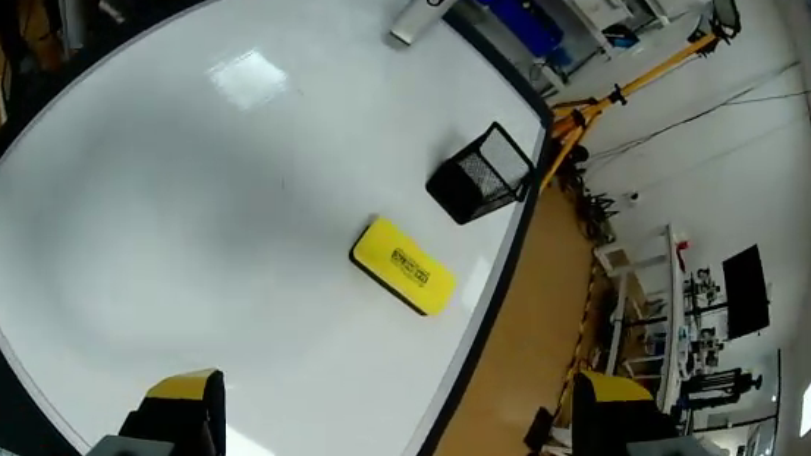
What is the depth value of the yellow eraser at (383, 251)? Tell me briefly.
The depth at the yellow eraser at (383, 251) is 29.7 centimeters.

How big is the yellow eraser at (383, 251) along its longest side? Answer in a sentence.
Along its longest axis, the yellow eraser at (383, 251) measures 11.3 centimeters.

